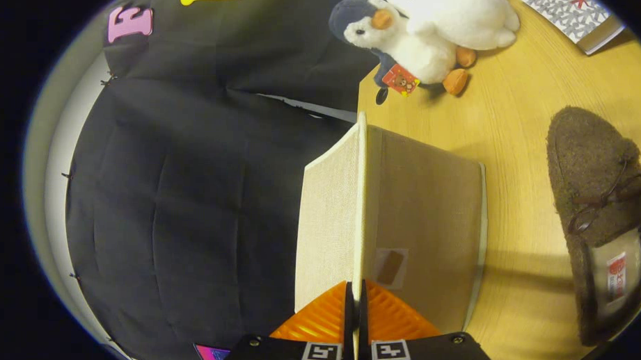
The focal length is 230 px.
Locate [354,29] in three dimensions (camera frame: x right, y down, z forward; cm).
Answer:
(3.4, -22.9, 23.6)

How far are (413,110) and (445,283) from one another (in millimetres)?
368

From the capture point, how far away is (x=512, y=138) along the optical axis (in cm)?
19.6

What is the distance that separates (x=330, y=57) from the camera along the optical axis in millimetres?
657

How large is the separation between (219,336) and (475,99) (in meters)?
1.25

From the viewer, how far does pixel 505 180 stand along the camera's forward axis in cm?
20.3

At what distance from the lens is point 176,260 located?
0.73 m

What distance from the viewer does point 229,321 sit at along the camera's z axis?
741mm

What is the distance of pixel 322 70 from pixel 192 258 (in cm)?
94.5

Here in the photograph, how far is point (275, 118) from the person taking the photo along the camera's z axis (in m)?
0.93

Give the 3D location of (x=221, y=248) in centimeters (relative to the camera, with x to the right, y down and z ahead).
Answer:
(-39.6, 29.6, 79.9)

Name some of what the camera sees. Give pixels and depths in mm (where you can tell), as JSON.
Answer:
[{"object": "wooden table", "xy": [516, 132], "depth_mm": 189}, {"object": "brown fuzzy moccasin shoe", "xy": [603, 222]}, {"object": "patterned box", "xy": [568, 7]}]

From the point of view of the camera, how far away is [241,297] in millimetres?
782

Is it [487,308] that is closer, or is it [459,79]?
[487,308]

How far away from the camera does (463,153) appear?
10.92 inches

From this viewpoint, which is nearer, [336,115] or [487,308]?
[487,308]

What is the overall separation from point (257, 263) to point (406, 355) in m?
0.88
